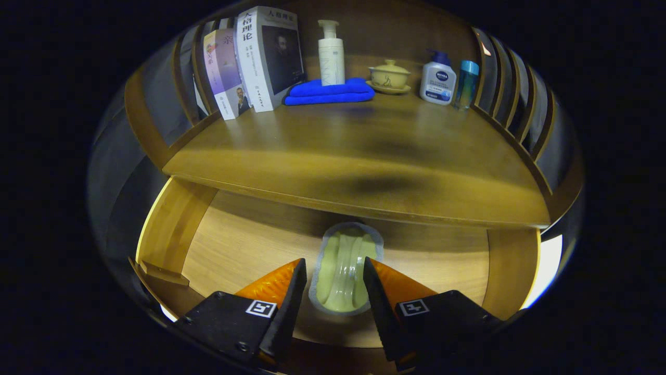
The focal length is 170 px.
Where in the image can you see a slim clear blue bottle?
(466, 83)

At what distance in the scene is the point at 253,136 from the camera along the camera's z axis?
171 mm

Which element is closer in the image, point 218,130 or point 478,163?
point 478,163

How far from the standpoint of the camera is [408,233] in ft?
0.66

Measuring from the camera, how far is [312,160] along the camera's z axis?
13.5 centimetres

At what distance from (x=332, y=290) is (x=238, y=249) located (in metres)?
0.15

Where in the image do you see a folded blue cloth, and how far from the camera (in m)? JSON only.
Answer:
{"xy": [333, 92], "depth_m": 0.205}

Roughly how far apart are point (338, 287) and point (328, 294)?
0.01 meters

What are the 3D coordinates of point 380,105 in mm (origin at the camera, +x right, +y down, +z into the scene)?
(62, -148, 209)

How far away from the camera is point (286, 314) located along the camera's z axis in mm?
65

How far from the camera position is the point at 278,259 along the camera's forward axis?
19.2 cm

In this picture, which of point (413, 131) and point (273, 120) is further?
point (273, 120)

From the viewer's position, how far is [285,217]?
23.0 centimetres

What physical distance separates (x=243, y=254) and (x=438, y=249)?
26.1cm

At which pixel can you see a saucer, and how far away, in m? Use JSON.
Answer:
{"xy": [390, 90], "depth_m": 0.233}

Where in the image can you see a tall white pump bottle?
(331,52)

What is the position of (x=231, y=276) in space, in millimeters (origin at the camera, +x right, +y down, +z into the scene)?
(-144, 128, 173)

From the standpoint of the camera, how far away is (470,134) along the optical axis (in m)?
0.16

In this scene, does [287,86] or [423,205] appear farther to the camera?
[287,86]

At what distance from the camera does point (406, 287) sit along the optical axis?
0.09m

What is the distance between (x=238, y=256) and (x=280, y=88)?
297 mm
